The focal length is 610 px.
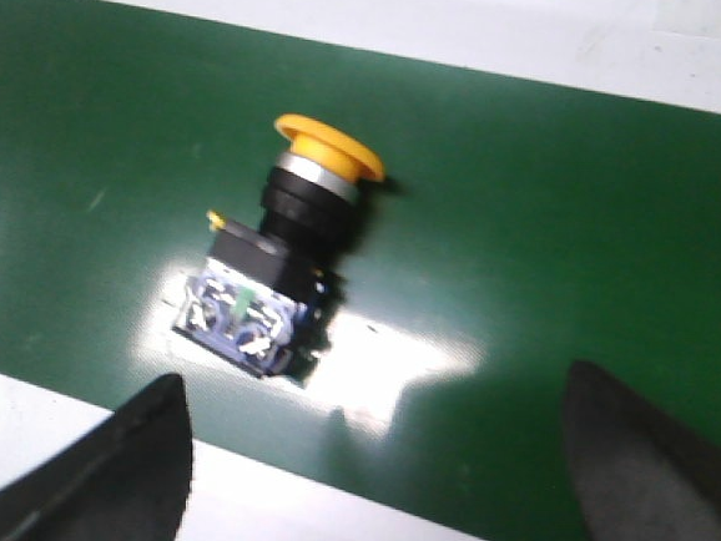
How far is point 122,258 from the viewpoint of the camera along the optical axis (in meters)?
0.229

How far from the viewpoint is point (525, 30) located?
291 mm

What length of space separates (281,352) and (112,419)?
9.5 cm

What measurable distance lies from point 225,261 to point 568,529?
131mm

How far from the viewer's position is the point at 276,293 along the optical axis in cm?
18.6

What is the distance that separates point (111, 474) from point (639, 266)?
6.75 inches

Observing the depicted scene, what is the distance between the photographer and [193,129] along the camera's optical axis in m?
0.234

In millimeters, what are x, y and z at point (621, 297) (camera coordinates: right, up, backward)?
(84, -9, -198)

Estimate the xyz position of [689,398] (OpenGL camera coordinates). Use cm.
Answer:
(10.1, -3.9, -19.0)

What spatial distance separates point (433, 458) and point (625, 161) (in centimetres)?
11.7

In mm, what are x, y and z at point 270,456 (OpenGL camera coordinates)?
(-30, -61, -207)

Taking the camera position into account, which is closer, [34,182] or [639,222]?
[639,222]

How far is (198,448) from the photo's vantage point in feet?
0.919

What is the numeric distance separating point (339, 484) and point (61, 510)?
13.9cm

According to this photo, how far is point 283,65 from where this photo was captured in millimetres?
233

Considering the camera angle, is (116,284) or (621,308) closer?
(621,308)

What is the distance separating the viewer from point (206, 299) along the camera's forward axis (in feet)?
0.629

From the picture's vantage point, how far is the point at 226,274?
18.9 cm

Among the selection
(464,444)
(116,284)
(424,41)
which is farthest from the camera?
(424,41)

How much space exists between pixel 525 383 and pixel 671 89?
16.6cm

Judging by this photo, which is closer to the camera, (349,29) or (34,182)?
(34,182)

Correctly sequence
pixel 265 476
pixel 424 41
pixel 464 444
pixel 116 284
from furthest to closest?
1. pixel 424 41
2. pixel 265 476
3. pixel 116 284
4. pixel 464 444

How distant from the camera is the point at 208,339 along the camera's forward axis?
19.1 centimetres
